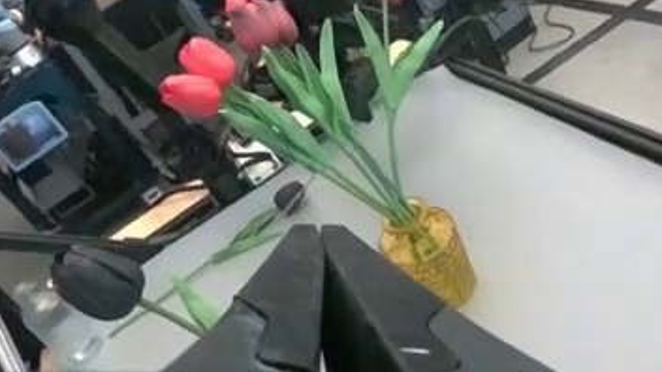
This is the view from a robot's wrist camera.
* **pixel [36, 314] z-depth:** 0.74 m
* **pixel [360, 19] depth:** 0.56 m
* **pixel [636, 98] depth (from camera):** 1.99 m
* **pixel [61, 158] depth value:** 2.81 m
* **depth reading for pixel [371, 352]:** 0.07 m
